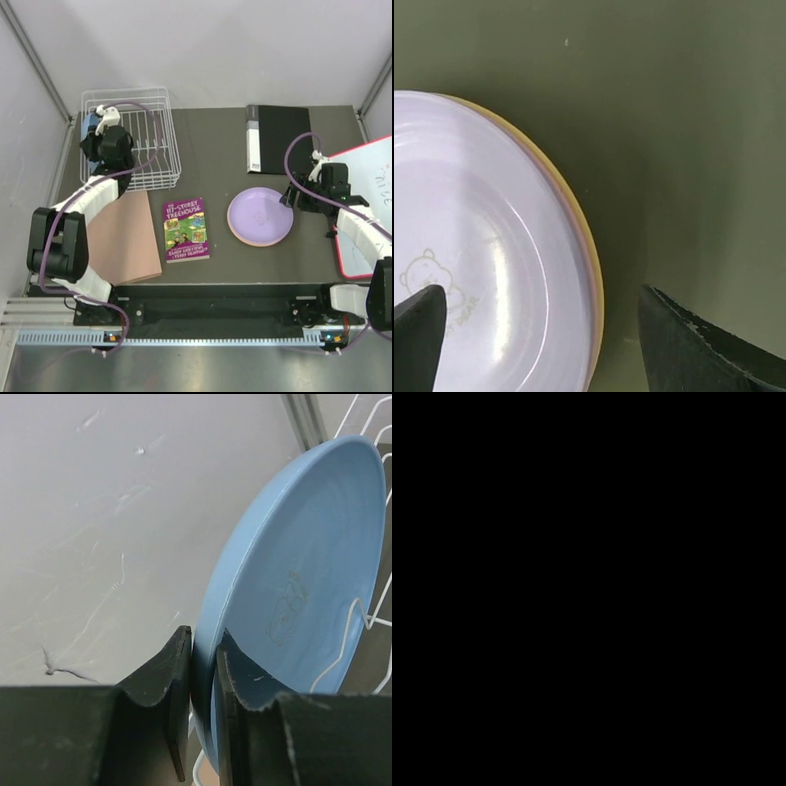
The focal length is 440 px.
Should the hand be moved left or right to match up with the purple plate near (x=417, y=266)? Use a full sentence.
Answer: Aligning the TCP with the purple plate near (x=417, y=266) requires a shift to the left.
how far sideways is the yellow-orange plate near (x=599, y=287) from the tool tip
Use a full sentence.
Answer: In the left-right direction, the yellow-orange plate near (x=599, y=287) is displaced from the claw by 1.0 inches to the right.
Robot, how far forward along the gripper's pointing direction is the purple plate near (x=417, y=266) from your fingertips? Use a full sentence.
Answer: The remaining forward travel before the fingers are even with the purple plate near (x=417, y=266) is 2.3 inches.
